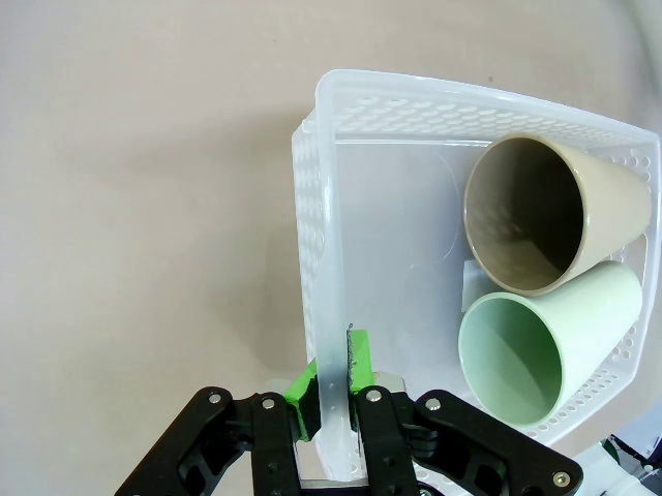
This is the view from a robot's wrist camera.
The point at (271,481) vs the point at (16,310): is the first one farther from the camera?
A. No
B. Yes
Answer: A. No
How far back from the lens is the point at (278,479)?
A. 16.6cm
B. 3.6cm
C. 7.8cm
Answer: C. 7.8cm
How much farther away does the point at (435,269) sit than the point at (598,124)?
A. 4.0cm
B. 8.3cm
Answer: B. 8.3cm
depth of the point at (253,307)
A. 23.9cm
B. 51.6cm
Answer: A. 23.9cm
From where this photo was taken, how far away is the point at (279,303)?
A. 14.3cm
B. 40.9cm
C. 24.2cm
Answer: C. 24.2cm
